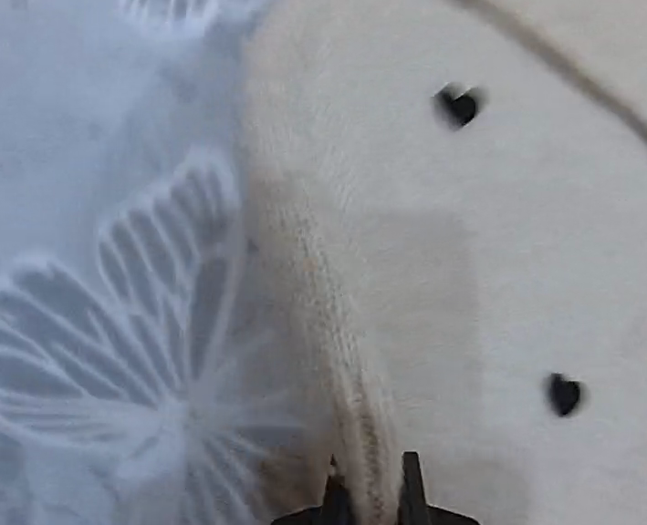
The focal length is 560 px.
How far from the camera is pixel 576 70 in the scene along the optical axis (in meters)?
0.281

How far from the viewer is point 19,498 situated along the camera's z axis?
0.412ft

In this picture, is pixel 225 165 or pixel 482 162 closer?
pixel 225 165

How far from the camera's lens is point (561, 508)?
0.611ft

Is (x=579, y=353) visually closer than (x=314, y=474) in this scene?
No

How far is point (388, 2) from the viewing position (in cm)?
24.3

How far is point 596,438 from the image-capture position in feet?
0.660

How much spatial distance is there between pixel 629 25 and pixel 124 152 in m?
0.358

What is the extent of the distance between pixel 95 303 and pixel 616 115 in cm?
28.5

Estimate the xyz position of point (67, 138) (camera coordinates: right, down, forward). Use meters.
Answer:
(-0.083, -0.041, 0.167)

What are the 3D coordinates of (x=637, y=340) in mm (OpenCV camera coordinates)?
(143, 33, 227)

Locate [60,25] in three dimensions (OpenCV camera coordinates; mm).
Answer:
(-98, -90, 179)

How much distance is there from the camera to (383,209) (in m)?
0.196

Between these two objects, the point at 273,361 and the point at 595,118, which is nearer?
the point at 273,361

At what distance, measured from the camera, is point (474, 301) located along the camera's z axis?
0.197 m

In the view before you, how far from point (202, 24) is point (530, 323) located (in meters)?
0.171

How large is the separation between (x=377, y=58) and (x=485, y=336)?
122 mm

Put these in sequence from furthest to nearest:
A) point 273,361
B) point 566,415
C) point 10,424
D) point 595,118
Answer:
1. point 595,118
2. point 566,415
3. point 273,361
4. point 10,424

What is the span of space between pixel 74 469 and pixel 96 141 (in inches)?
3.97

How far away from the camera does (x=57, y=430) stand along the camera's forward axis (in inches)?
5.35

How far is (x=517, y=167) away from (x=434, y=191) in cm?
5.0

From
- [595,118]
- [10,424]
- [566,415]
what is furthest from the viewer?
[595,118]

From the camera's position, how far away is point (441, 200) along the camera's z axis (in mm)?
207
